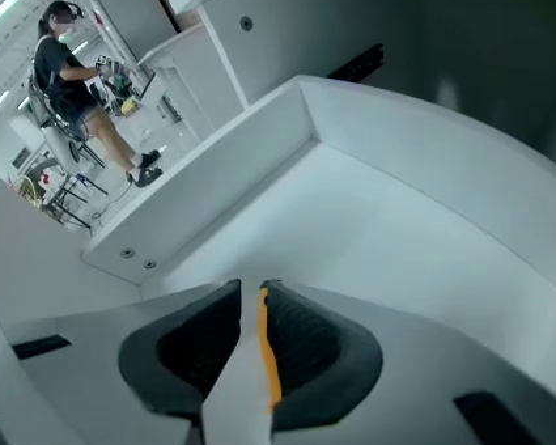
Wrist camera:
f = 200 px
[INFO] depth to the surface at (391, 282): 14.5 centimetres.
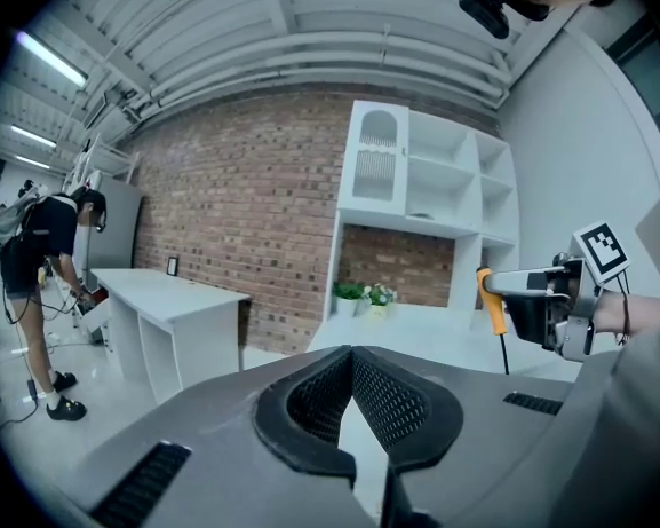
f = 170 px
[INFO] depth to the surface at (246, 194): 112.2 centimetres.
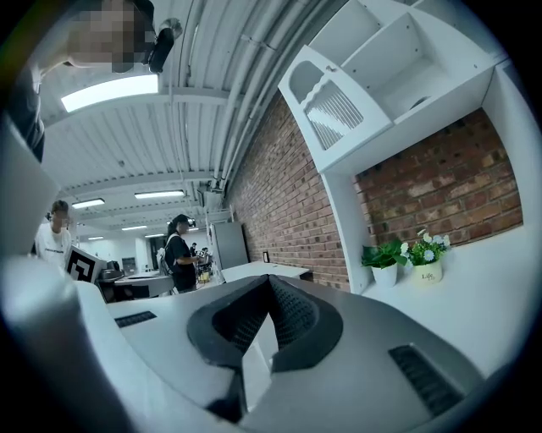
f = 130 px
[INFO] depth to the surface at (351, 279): 39.5 centimetres.
